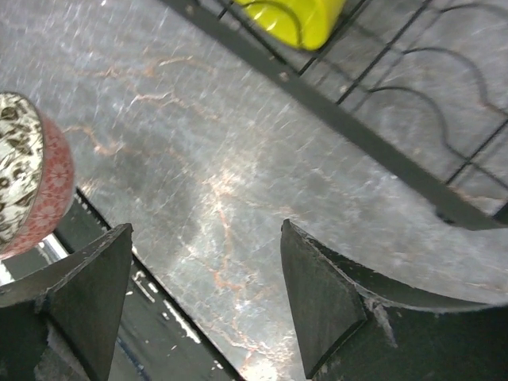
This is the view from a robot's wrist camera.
the rack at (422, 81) left/right from fingers ... 16cm right
L/R offset from the gripper to the leaf-patterned bowl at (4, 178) ... 16cm left
the rack forward separation from the jaw tips along the gripper's pointing direction ... 14cm
